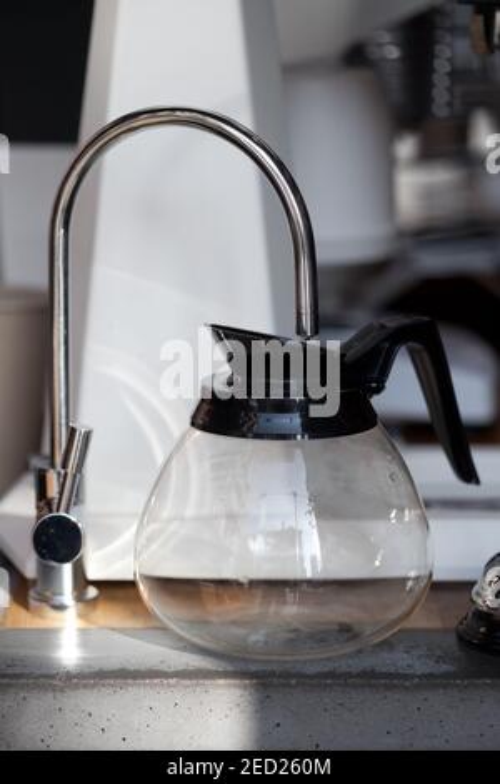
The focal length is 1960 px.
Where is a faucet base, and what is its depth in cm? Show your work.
Location: (60, 599)
Edges: (29, 601), (97, 598)
Span in the image = √((97 - 29)² + (601 - 598)²) = 68 px
Actual span ≈ 4.0 cm
Distance from the camera = focal length · actual span / span in the image = 1960 · 4.0 / 68 = 115.3 cm
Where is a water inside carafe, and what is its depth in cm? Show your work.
Location: (282, 611)
Edges: (155, 611), (412, 611)
Span in the image = 412 - 155 = 257 px
Actual span ≈ 14.1 cm
Distance from the camera = focal length · actual span / span in the image = 1960 · 14.1 / 257 = 107.5 cm
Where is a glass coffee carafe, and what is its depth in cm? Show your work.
Location: (297, 509)
Edges: (187, 636), (440, 342)
Span in the image = √((440 - 187)² + (636 - 342)²) = 388 px
Actual span ≈ 21.2 cm
Distance from the camera = focal length · actual span / span in the image = 1960 · 21.2 / 388 = 107.1 cm
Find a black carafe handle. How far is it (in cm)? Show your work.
Location: (429, 371)
Edges: (370, 324), (479, 481)
Span in the image = √((479 - 370)² + (481 - 324)²) = 191 px
Actual span ≈ 10.7 cm
Distance from the camera = focal length · actual span / span in the image = 1960 · 10.7 / 191 = 109.8 cm
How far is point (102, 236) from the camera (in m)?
1.220
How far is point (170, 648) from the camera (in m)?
1.098
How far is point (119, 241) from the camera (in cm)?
122.1
